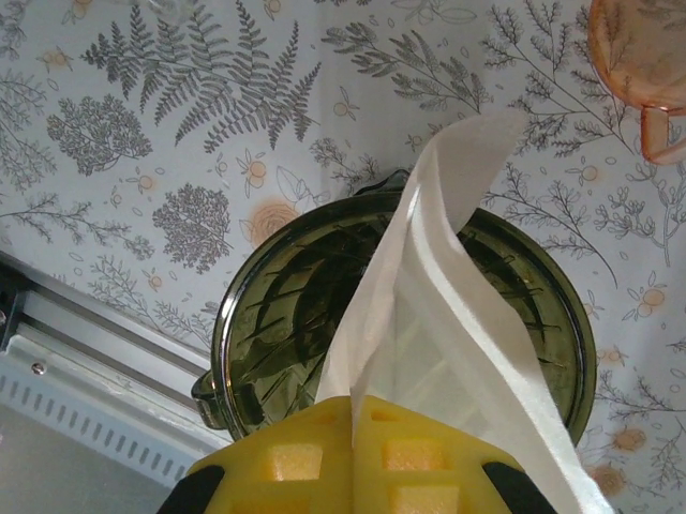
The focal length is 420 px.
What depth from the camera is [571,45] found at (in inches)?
9.53

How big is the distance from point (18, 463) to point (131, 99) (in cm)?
33.2

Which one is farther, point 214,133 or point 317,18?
point 214,133

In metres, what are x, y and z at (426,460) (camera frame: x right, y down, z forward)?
(0.014, 0.035, 0.071)

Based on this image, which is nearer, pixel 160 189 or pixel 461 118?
pixel 461 118

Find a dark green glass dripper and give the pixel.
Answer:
(280, 322)

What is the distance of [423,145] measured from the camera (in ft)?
0.867

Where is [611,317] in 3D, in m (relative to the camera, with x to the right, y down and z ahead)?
(0.177, 0.041, 0.277)

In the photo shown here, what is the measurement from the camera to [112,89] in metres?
0.277

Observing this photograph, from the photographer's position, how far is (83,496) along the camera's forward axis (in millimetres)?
365

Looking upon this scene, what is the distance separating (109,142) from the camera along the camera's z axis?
286 mm

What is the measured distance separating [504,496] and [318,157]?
0.242m

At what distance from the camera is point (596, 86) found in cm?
24.6

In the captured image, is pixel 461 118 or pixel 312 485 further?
pixel 461 118

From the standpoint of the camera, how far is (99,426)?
0.344 m

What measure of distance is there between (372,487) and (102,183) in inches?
12.04

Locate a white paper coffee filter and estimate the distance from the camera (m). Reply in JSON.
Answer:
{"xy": [472, 322], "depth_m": 0.122}

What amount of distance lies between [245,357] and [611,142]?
25.0cm

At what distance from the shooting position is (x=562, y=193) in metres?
0.262
